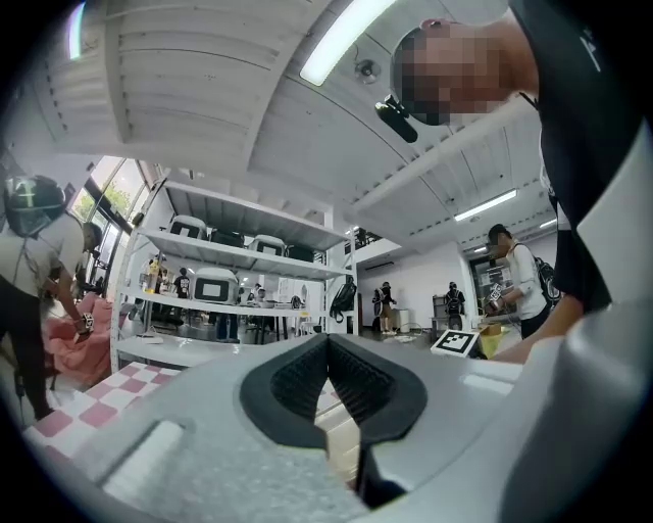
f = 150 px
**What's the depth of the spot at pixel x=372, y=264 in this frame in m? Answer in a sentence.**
The spot at pixel x=372, y=264 sits about 6.24 m away.

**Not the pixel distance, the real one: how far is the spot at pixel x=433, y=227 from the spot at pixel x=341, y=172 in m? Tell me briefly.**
Just about 2.99 m.

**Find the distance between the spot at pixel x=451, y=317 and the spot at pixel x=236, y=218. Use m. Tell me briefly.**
About 5.32 m apart.

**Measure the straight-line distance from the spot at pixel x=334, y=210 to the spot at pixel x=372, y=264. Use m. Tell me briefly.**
Straight line: 4.16 m.

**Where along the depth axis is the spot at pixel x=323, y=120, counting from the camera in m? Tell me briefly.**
Somewhere near 1.43 m.

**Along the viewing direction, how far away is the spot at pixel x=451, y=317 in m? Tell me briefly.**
Maybe 3.51 m.

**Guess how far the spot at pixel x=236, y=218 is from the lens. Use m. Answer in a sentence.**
The depth is 1.44 m.

